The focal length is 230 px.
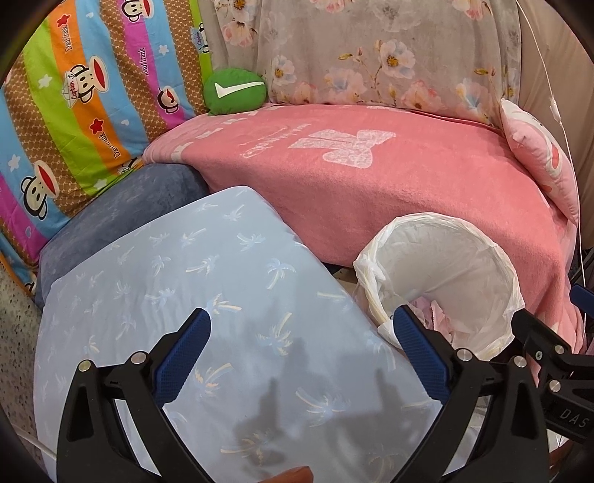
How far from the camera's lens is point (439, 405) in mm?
150

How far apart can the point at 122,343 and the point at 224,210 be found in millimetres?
307

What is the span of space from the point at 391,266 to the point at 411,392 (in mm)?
244

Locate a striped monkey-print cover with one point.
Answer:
[74, 111]

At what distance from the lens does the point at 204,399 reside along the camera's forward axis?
0.589 feet

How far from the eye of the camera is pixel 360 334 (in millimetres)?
224

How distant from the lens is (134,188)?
0.659 m

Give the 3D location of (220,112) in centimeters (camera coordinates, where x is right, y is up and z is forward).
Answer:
(-43.9, 70.2, 103.1)

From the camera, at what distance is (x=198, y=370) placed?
204mm

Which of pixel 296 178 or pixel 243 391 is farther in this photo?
pixel 296 178

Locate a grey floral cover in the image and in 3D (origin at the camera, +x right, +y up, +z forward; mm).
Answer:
(371, 52), at (281, 771, 655)

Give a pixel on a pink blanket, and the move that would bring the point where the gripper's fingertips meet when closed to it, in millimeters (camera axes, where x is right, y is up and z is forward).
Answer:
(389, 193), offset (153, 120, 243)

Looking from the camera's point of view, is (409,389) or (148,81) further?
(148,81)

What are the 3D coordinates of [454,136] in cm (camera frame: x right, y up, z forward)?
(47.3, 32.9, 53.9)

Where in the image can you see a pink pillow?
[541,155]

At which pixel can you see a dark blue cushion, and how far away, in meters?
(121, 208), 0.560 meters

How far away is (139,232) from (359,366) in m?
0.498

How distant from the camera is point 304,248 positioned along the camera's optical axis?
1.101 feet

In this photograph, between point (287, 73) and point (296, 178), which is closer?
point (296, 178)

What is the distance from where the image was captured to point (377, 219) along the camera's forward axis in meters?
0.412

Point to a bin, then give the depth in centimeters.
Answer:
[446,282], 37.6 centimeters

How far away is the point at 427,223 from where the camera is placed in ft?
1.101

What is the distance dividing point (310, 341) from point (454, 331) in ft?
1.069
